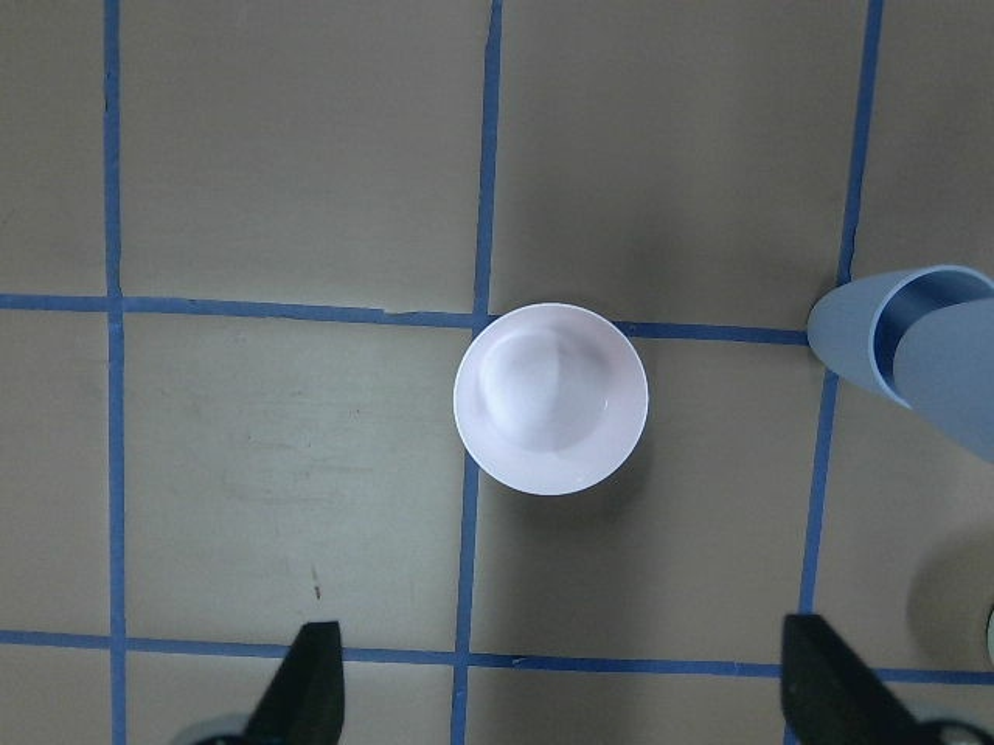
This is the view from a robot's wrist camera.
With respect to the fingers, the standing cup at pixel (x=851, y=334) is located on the right.
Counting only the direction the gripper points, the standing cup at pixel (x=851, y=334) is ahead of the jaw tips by 25.3 centimetres.
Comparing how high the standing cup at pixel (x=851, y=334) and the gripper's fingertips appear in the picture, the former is higher.
